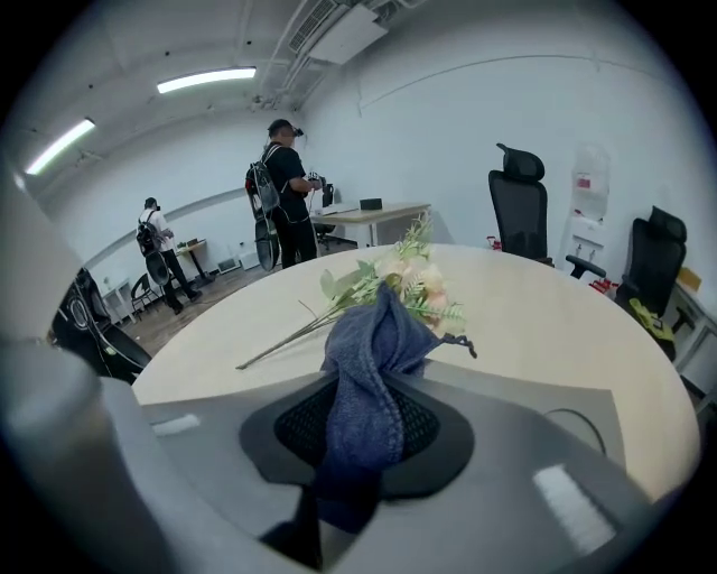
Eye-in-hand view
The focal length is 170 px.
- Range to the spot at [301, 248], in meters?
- 1.482 meters
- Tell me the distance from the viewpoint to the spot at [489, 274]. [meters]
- 0.317 meters
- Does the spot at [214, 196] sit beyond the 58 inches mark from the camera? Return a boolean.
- True
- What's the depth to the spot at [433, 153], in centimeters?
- 140.2 centimeters
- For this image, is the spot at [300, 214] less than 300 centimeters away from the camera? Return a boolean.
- True
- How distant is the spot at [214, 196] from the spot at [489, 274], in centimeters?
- 391.7 centimeters
